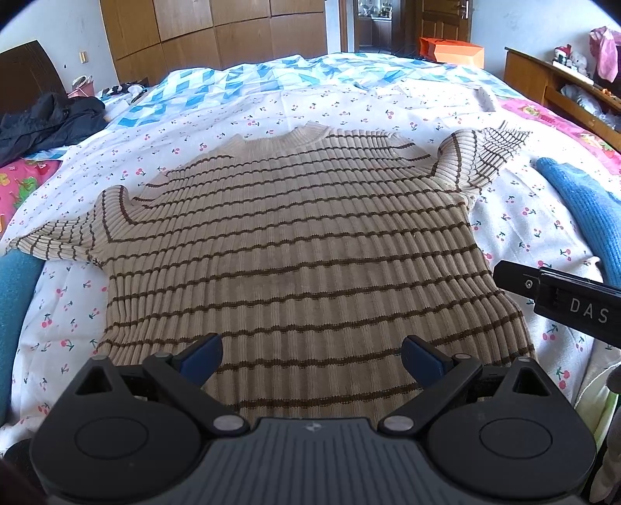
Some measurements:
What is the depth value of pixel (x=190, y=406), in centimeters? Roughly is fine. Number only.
6
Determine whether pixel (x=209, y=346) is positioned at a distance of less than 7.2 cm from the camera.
No.
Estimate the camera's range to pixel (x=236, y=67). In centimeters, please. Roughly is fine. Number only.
90
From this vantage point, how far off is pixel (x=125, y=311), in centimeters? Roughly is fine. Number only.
21
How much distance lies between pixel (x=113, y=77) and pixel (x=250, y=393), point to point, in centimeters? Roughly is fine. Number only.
251
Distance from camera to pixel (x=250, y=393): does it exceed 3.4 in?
Yes.
